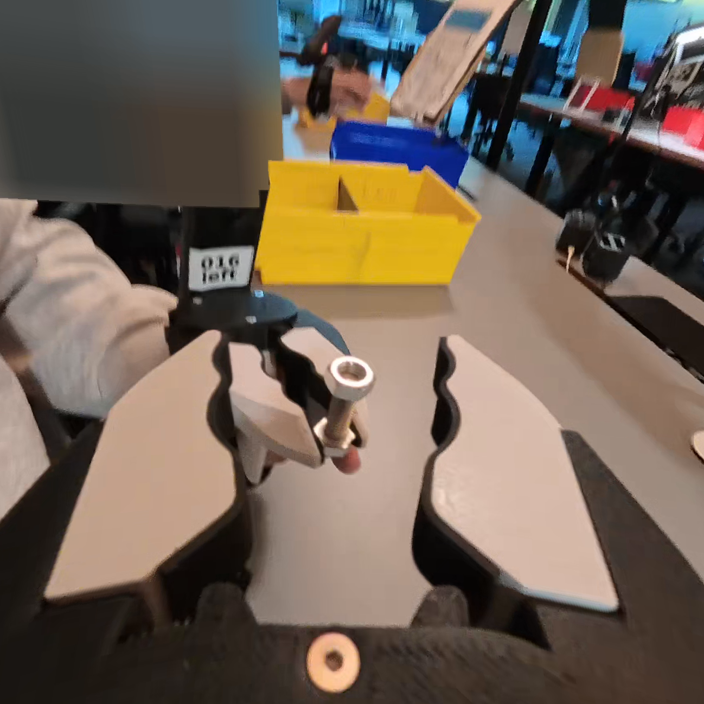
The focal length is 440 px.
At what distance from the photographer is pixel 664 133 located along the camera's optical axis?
7.375 ft

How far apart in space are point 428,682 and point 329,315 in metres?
0.490

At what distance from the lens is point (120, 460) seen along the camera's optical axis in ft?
0.261

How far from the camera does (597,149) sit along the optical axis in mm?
2354

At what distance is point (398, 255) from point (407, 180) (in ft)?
0.697

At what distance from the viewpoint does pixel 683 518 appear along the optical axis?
14.06 inches

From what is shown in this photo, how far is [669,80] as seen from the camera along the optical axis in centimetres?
263.0

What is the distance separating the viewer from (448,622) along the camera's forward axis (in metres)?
0.057

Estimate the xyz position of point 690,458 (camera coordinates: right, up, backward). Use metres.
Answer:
(0.311, -0.099, -0.415)

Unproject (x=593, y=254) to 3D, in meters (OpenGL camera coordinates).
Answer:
(0.376, 0.152, -0.706)

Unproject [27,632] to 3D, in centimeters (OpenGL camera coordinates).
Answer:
(-4.2, -3.6, -5.4)

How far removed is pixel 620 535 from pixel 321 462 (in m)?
0.119

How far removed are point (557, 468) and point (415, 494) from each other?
27.3 centimetres

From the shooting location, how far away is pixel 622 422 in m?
0.442

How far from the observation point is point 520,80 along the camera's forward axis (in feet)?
4.983

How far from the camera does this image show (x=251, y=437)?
189 mm

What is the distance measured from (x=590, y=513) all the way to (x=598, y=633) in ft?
0.068
